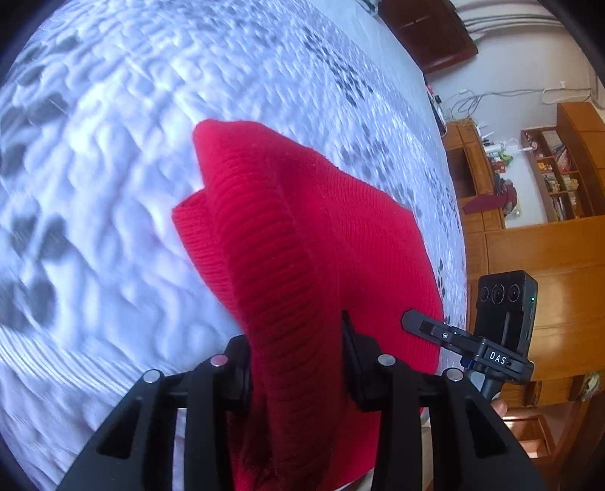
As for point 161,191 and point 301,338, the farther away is point 161,191.
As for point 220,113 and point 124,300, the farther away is point 220,113.
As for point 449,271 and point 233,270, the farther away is point 449,271.
